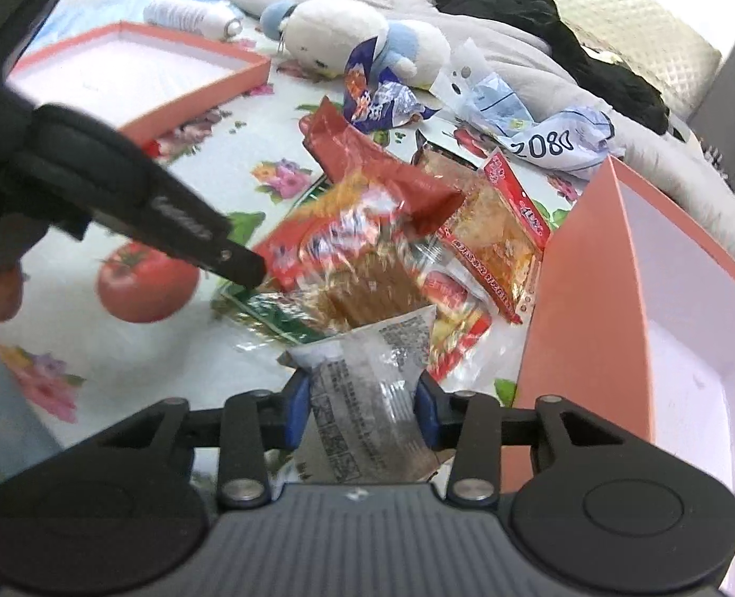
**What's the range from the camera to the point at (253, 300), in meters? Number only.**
0.219

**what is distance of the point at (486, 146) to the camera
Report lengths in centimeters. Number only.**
44.8

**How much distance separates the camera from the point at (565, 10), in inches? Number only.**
47.6

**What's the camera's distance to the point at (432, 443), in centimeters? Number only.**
10.0

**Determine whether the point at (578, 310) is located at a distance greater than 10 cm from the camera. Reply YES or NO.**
YES

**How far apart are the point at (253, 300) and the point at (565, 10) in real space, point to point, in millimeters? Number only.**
1853

